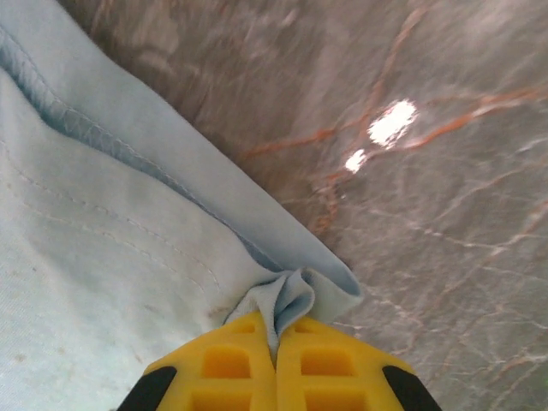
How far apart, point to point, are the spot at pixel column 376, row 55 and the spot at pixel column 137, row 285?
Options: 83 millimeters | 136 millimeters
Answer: 83 millimeters
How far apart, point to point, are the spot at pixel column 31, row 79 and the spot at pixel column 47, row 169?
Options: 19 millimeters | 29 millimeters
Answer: 19 millimeters
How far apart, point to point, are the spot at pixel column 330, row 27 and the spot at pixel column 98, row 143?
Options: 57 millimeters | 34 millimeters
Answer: 57 millimeters
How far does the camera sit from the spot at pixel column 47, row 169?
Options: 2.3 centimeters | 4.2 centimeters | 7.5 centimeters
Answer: 7.5 centimeters
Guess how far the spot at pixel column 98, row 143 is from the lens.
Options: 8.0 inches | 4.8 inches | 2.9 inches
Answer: 2.9 inches
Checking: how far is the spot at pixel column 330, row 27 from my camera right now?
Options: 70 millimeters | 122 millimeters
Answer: 70 millimeters
